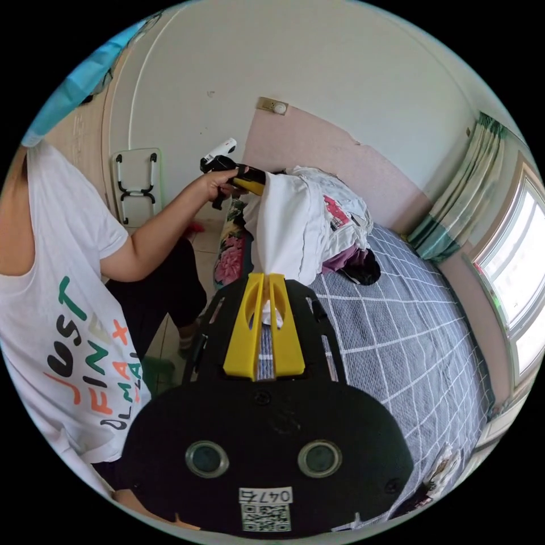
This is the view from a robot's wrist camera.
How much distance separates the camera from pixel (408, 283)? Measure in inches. roughly 33 inches
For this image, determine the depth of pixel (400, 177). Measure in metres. roughly 1.06 metres
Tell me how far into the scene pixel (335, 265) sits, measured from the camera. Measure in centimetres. roughly 63 centimetres
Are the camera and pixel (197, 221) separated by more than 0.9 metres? yes
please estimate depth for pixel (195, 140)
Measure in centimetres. roughly 82 centimetres
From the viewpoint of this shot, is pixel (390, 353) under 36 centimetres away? no
